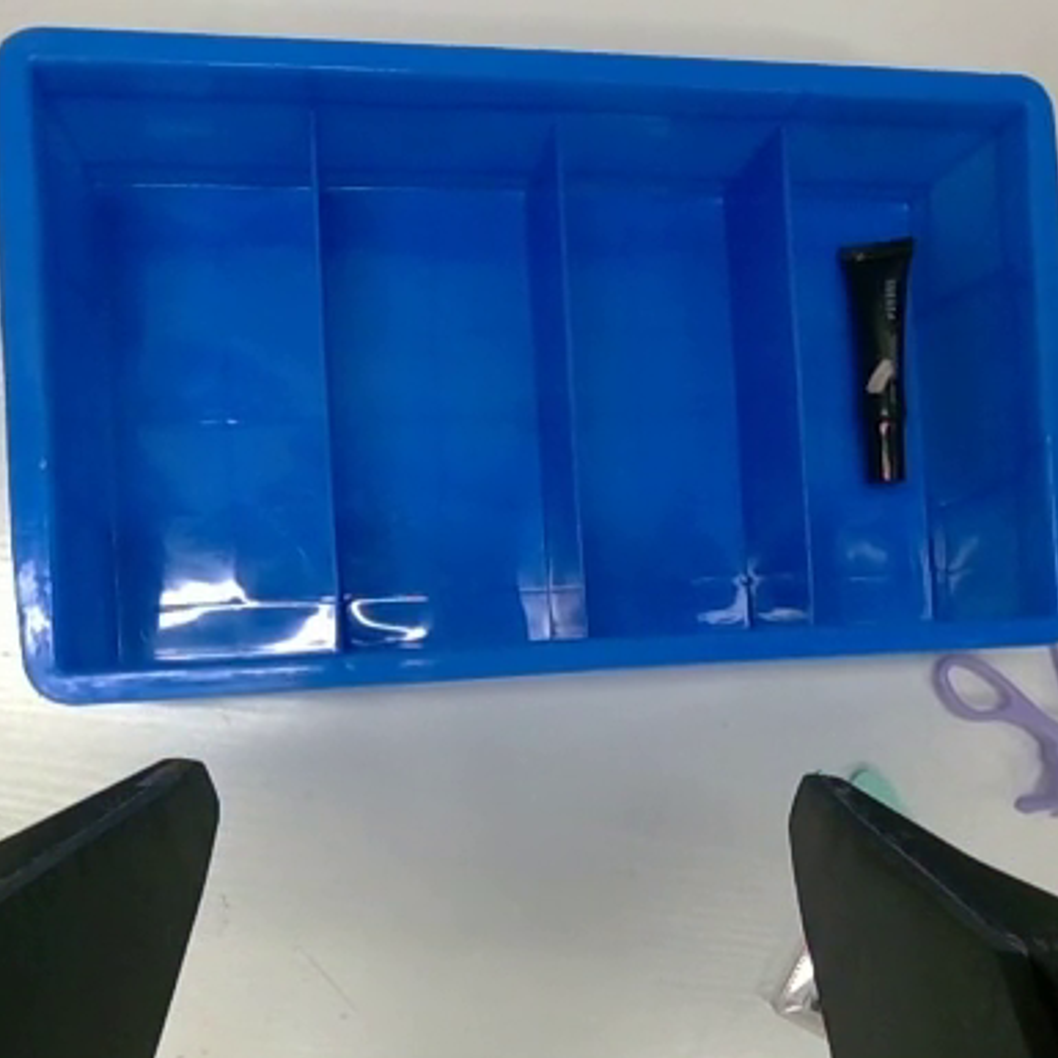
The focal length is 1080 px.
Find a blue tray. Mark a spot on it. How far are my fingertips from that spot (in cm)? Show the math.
Where the fingertips would meet: pixel (494, 790), depth ≈ 14.9 cm
Blue tray: pixel (432, 364), depth ≈ 41.5 cm
Forward = object depth - fingertip depth = 41.5 - 14.9 = 26.6 cm
Right of the fingertips ≈ -3.5 cm
Down from the fingertips ≈ -13.4 cm
Straight-line distance = sqrt(forward^2 + right^2 + down^2) = sqrt(26.6^2 + (-3.5)^2 + (-13.4)^2) = 30.0 cm
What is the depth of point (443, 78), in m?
0.34
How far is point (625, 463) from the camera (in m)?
0.43
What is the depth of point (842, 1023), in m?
0.12
